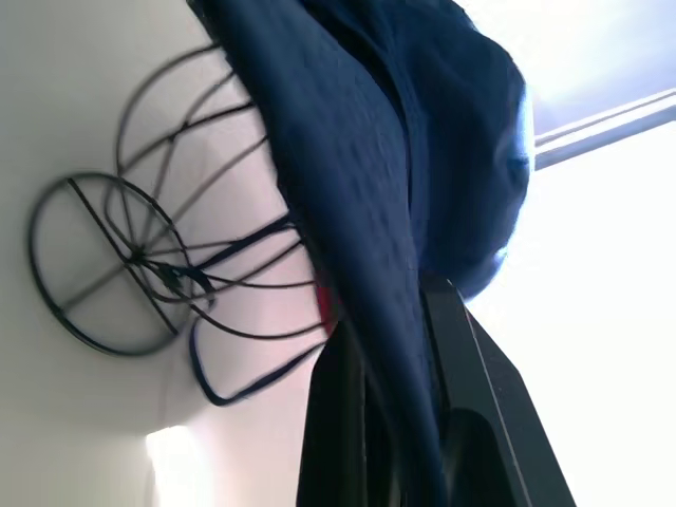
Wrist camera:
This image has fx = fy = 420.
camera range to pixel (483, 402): 6.0 centimetres
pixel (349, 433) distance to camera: 6.2 centimetres
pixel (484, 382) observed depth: 6.3 centimetres
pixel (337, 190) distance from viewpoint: 6.4 centimetres
